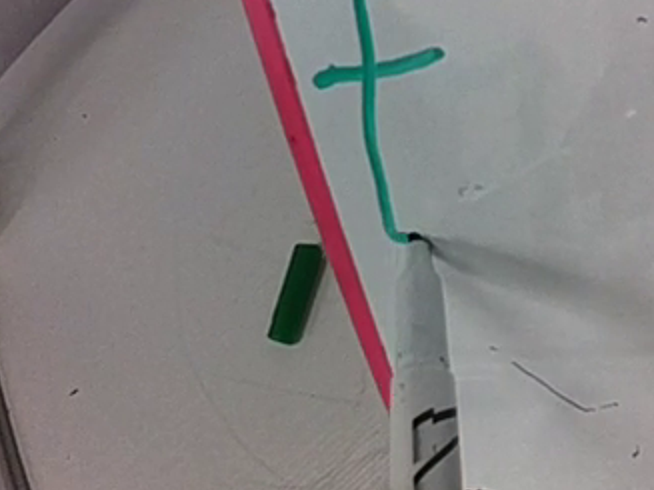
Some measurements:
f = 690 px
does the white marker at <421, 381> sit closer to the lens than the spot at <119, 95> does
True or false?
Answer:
True
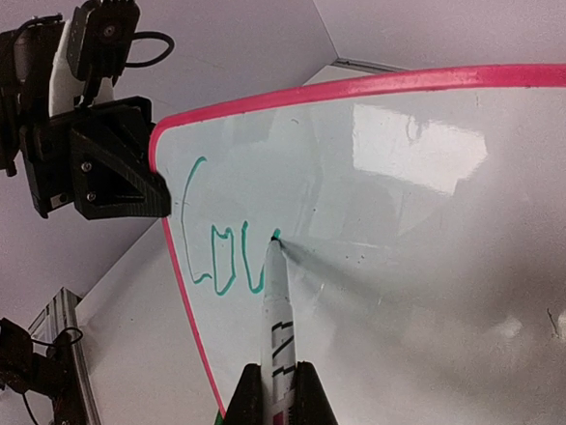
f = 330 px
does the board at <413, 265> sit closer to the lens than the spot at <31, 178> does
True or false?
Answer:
True
